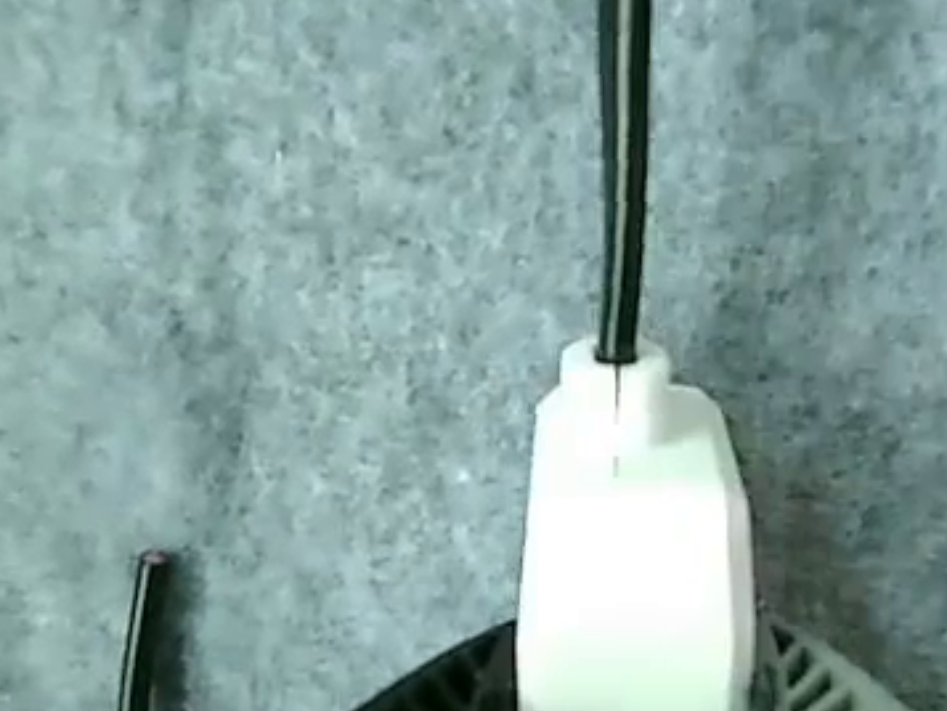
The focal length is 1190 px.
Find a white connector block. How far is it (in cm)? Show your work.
Position in the image: (622, 579)
Endpoints: (518, 635), (754, 635)
Span in pixels = 754 - 518 = 236 px
Physical span ≈ 2.2 cm
Distance from the camera = focal length × physical span / span in pixels = 1190 × 2.2 / 236 = 11.1 cm
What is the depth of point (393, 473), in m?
0.133
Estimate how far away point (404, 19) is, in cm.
11.3
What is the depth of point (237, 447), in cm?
13.4
